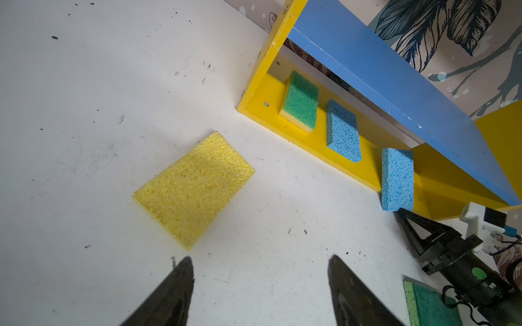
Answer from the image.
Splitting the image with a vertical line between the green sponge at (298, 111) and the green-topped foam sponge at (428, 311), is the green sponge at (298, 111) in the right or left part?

Left

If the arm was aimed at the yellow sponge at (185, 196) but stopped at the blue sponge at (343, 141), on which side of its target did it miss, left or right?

Right

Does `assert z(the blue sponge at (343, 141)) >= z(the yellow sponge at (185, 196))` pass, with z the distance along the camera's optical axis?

Yes

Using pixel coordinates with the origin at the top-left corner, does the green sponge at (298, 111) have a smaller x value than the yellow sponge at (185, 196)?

No

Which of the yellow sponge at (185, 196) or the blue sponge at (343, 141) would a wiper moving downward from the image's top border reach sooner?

The blue sponge

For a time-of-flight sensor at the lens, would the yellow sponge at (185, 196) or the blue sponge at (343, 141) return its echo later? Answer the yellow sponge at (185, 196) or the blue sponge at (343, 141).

The blue sponge

